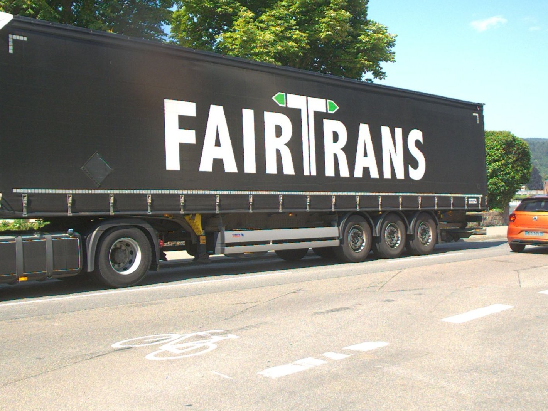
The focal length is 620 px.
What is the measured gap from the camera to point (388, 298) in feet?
29.7

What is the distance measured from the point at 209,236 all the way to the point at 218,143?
67.0 inches

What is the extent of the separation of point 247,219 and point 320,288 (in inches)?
125

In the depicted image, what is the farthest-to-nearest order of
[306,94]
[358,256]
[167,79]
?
1. [358,256]
2. [306,94]
3. [167,79]

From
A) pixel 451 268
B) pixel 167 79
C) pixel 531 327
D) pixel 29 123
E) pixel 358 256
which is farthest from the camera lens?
pixel 358 256

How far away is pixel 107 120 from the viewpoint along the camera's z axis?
10052mm

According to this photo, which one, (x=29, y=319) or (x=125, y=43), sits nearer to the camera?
(x=29, y=319)

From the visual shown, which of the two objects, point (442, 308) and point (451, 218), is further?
point (451, 218)

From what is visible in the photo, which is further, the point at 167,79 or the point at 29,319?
the point at 167,79

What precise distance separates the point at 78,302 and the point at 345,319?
3768 mm

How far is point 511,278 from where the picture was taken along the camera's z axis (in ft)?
35.8

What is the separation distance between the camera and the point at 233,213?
12.3 metres

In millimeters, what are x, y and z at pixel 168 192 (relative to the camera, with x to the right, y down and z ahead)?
(-1837, -206, 10827)

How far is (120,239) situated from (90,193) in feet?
2.89

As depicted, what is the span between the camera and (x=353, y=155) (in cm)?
1405

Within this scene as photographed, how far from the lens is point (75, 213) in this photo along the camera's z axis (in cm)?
975

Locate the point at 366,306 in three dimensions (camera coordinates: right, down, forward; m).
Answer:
(1.25, 1.29, 8.39)

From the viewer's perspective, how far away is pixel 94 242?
9.96 meters

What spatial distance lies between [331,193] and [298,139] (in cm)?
148

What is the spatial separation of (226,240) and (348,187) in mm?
3628

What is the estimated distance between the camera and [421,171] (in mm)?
15822

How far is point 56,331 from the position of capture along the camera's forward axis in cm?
683

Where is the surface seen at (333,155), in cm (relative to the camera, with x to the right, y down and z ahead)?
(131, -106, 1367)
